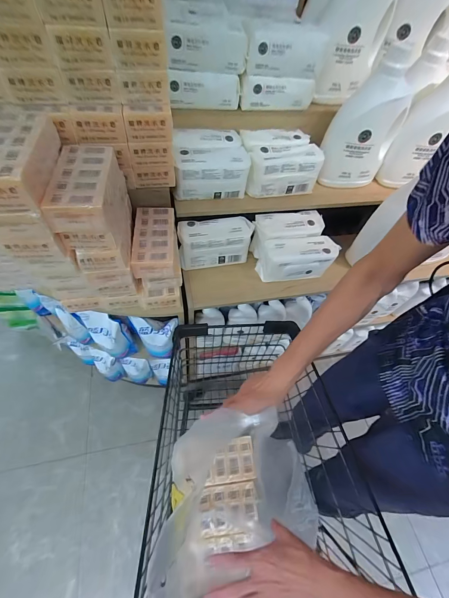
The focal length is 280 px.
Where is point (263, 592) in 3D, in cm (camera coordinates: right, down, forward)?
(5.6, 41.9, 40.5)

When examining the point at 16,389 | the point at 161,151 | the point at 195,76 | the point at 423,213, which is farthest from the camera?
the point at 16,389

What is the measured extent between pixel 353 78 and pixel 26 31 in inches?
29.68

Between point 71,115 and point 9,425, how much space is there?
1.255m

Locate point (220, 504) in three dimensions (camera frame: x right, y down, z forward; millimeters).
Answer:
(-8, 443, 608)

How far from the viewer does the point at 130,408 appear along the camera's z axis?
4.074 ft

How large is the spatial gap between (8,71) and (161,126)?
0.242 m

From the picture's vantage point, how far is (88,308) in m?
0.657

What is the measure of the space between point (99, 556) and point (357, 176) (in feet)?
4.871

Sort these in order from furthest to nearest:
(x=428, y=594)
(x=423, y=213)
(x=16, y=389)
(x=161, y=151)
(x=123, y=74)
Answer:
(x=16, y=389) > (x=428, y=594) > (x=161, y=151) > (x=123, y=74) > (x=423, y=213)

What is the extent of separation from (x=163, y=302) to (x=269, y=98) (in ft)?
1.898

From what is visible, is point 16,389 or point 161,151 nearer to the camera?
point 161,151

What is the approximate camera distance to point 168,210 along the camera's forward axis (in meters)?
0.650

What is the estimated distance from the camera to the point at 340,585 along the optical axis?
36.4 cm

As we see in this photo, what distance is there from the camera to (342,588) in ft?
1.185

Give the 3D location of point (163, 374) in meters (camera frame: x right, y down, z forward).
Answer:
(-0.232, 0.287, 1.067)

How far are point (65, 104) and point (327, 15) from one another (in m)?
0.662

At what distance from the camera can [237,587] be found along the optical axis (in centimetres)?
41.7

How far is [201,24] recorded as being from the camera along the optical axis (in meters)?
0.568

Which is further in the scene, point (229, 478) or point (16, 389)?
point (16, 389)

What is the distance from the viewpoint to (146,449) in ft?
3.741

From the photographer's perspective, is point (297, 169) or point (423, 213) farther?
point (297, 169)

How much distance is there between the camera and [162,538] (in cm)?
45.1
